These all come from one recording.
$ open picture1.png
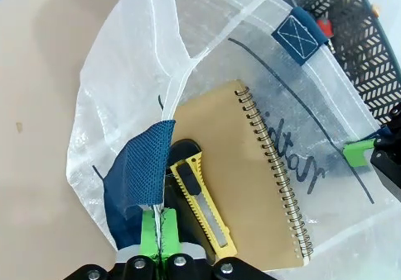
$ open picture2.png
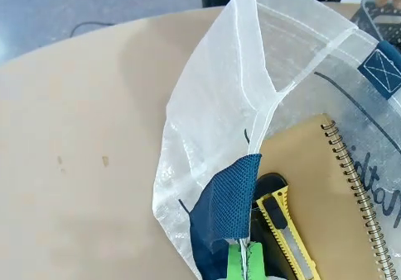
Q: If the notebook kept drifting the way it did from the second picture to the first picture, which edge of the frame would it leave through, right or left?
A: Left
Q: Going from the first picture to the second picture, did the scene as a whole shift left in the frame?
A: No
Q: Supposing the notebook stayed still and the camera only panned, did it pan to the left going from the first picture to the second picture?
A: Yes
